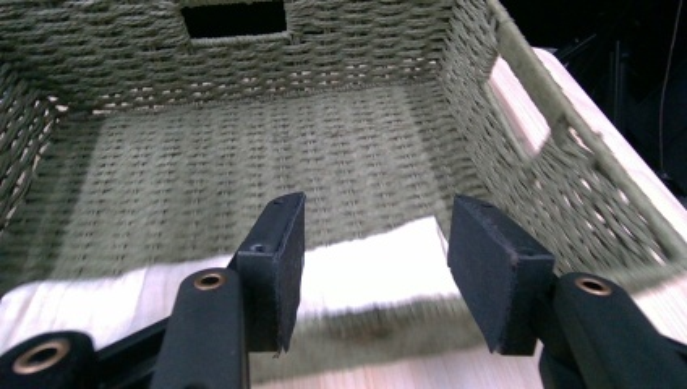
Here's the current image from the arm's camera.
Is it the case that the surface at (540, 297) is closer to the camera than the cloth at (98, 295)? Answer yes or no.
yes

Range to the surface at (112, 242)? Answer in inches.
I'd say 10.6 inches.

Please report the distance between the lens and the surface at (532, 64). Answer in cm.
Somewhere near 21.0 centimeters.

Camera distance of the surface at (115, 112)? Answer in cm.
Around 34.1 centimeters.

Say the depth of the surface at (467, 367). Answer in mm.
The depth is 221 millimeters.

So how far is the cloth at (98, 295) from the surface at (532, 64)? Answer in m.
Just about 0.315 meters.

